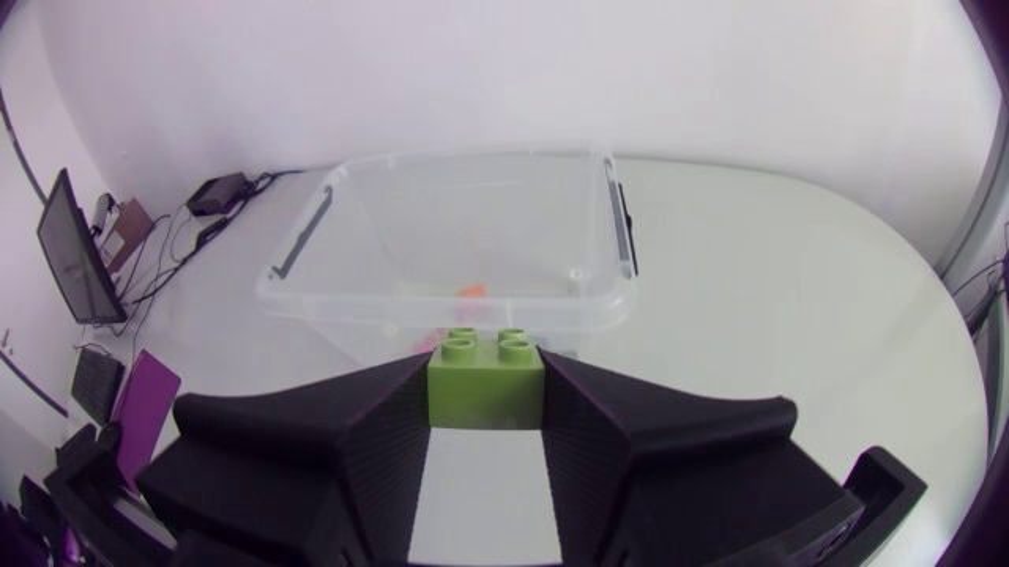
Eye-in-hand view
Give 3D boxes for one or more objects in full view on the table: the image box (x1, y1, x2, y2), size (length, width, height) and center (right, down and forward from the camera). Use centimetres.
- clear plastic storage box: [257, 145, 637, 365], [28.8, 20.4, 17.7], [-4.4, 0.1, 33.1] cm

